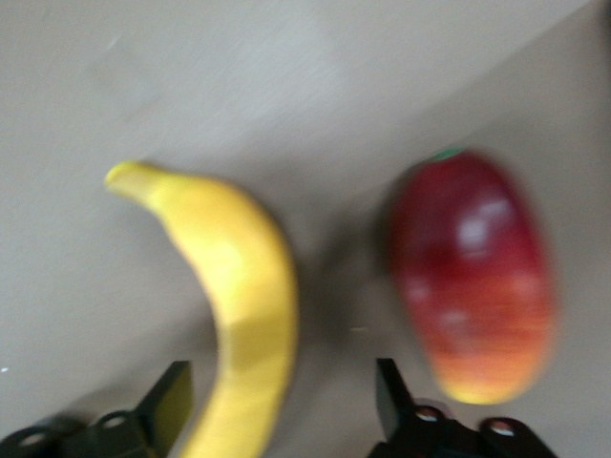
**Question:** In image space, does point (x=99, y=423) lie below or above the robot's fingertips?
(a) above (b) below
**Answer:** b

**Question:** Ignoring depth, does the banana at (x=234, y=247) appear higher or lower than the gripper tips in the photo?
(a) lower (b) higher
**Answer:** b

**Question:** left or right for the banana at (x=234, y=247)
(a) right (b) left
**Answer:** b

